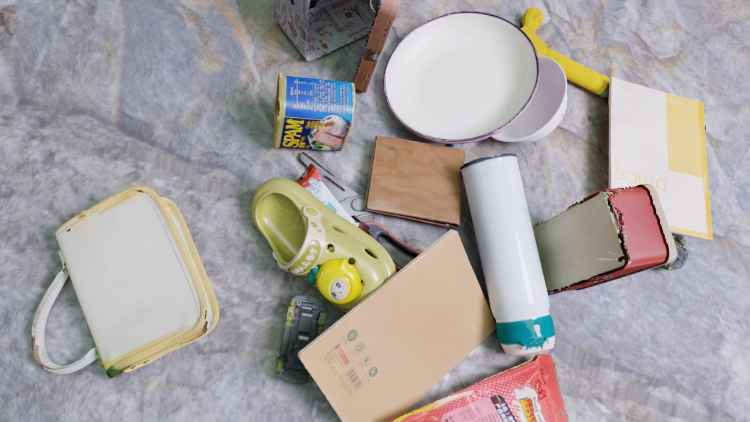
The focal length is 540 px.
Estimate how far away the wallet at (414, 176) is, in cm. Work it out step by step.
Opposite edges: (369, 174), (461, 188)
True size across the view ≈ 11.2 cm
Size in the image = √((461 − 369)² + (188 − 174)²) = 93 px
Depth = focal length × true size / size in the image = 540 × 11.2 / 93 = 65.0 cm
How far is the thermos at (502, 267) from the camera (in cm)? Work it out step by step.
Opposite edges: (488, 157), (530, 355)
True size across the view ≈ 23.1 cm
Size in the image = √((530 − 488)² + (355 − 157)²) = 202 px
Depth = focal length × true size / size in the image = 540 × 23.1 / 202 = 61.8 cm
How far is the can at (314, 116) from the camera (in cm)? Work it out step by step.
Opposite edges: (274, 110), (354, 110)
True size across the view ≈ 9.2 cm
Size in the image = 354 − 274 = 80 px
Depth = focal length × true size / size in the image = 540 × 9.2 / 80 = 62.1 cm
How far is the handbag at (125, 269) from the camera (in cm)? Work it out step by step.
Opposite edges: (125, 189), (125, 373)
True size across the view ≈ 18.5 cm
Size in the image = 373 − 189 = 184 px
Depth = focal length × true size / size in the image = 540 × 18.5 / 184 = 54.3 cm
